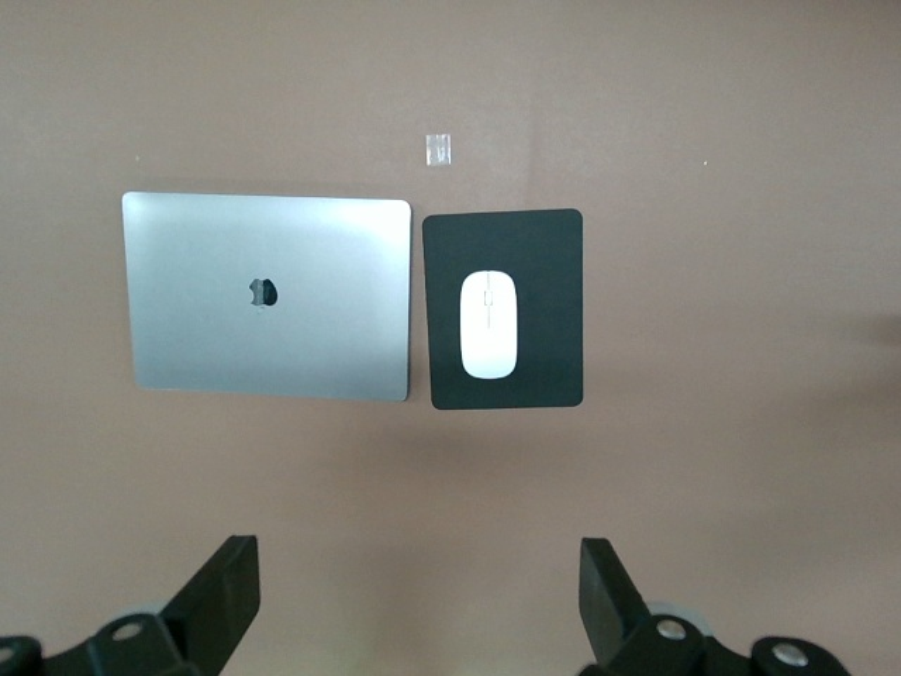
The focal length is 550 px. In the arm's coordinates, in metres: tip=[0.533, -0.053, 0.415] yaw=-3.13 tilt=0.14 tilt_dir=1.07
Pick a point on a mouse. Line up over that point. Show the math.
Mouse: at (489, 338)
Going straight down, the gripper lands at: (471, 320)
Gap right in the picture ≈ 0.019 m
Gap up in the picture ≈ -0.020 m
Picture right, in the arm's axes = (cos(yaw), sin(yaw)) = (cos(-3.13), sin(-3.13)) = (-1.000, -0.012)
Picture up, in the arm's axes = (-sin(yaw), cos(yaw)) = (0.012, -1.000)
Move = gap right × picture right + gap up × picture up = 0.019 × (-1.000, -0.012) + (-0.020) × (0.012, -1.000) = (-0.019, 0.020) m
New position = tip + move = (0.533, -0.053) + (-0.019, 0.020) = (0.514, -0.033) m
Distance to move = √((-0.019)² + 0.020²) = 0.028 m
Lined up already (within 0.02 m)? 0.028 ≥ 0.02, so no
